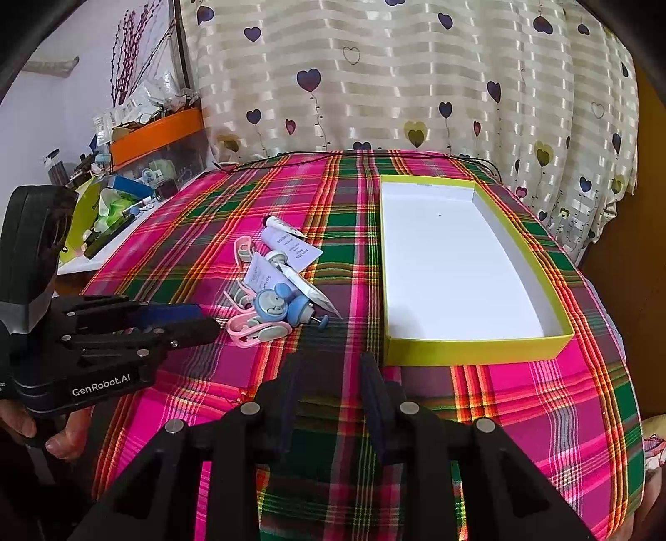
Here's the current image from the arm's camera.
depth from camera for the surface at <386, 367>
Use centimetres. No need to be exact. 17 centimetres
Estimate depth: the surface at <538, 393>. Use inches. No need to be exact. 5 inches
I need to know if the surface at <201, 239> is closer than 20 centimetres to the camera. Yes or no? No
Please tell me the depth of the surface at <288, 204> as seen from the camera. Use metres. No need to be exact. 0.37 metres
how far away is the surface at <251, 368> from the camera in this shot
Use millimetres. 180 millimetres
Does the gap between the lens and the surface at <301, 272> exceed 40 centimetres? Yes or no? No
